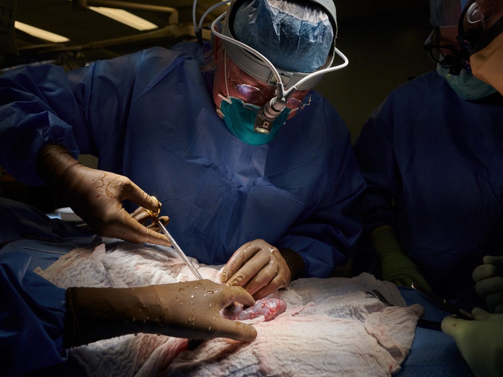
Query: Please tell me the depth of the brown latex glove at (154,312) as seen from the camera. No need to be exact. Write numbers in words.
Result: twenty-eight inches
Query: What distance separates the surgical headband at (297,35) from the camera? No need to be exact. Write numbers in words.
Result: thirty-six inches
